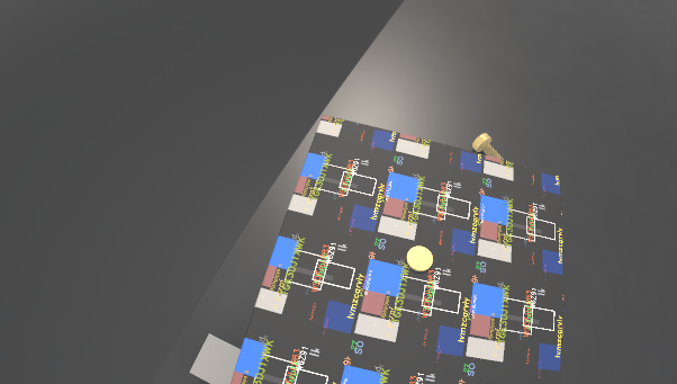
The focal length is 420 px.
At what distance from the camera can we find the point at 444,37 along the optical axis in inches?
22.28

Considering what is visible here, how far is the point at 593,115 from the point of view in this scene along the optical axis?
20.00 inches

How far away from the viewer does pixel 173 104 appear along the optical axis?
166.9cm

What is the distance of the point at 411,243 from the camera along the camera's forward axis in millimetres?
290

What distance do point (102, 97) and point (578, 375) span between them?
1987mm

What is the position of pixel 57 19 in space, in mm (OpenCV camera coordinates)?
(-1749, -1052, 2020)

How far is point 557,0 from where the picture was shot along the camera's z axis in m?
0.677

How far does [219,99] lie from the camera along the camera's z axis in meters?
1.692

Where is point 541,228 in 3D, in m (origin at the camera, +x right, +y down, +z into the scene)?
(0.161, 0.029, 0.302)

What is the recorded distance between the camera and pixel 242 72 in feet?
5.854

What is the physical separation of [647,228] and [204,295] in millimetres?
507

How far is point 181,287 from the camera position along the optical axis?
126.2 centimetres

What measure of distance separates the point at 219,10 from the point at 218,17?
0.066 meters
